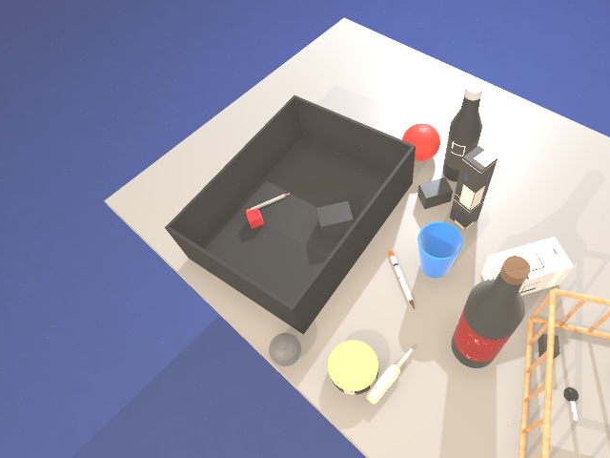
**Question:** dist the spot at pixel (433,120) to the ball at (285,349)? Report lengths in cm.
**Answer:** 64.0 centimetres

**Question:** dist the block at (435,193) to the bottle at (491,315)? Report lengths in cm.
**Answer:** 36.8 centimetres

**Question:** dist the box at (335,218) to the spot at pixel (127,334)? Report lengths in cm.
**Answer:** 118.3 centimetres

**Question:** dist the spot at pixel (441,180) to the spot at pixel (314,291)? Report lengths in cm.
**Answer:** 36.5 centimetres

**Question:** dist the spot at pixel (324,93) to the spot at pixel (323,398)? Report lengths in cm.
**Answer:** 74.8 centimetres

